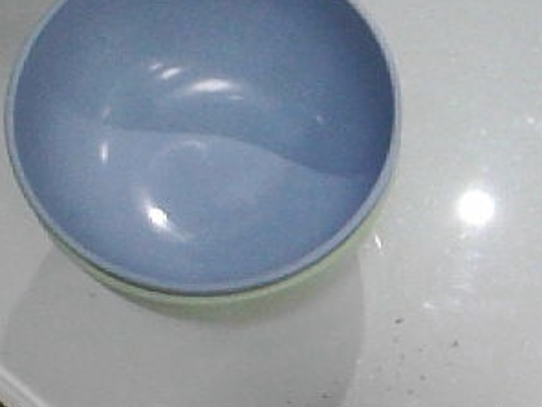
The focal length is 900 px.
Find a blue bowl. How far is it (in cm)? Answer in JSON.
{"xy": [204, 92], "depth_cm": 36.8}
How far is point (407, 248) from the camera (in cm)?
36.7
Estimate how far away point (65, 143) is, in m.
0.335
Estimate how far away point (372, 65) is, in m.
0.324
